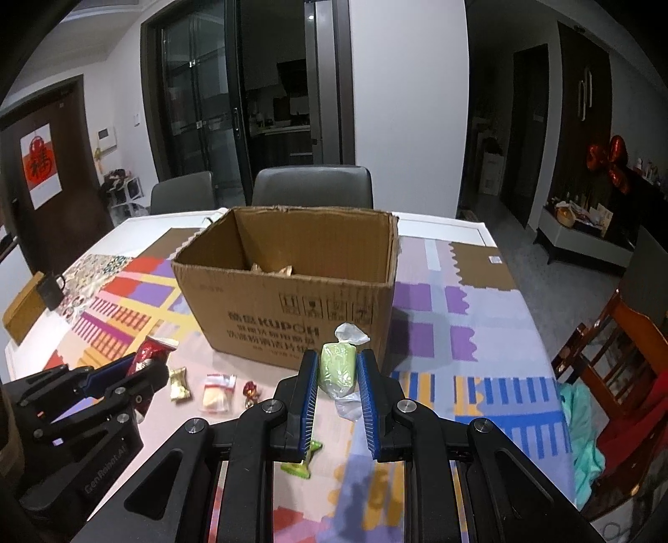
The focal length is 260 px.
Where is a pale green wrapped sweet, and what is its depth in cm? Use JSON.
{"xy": [337, 370], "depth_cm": 11.8}
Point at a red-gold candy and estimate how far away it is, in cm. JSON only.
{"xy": [251, 392], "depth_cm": 27.1}
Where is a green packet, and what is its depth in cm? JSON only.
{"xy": [299, 470], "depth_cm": 20.5}
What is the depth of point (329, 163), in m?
1.477
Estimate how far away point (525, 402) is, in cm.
23.7
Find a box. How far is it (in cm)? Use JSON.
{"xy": [288, 301], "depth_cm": 22.1}
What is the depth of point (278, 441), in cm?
6.3
